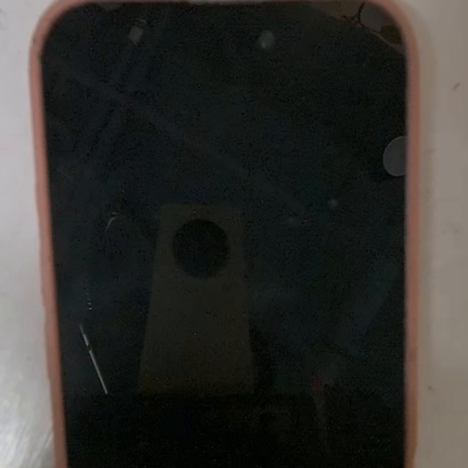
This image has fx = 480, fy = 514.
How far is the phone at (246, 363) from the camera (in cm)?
10.2
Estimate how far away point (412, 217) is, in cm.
10.4
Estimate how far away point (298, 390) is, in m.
0.104
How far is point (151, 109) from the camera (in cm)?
9.6
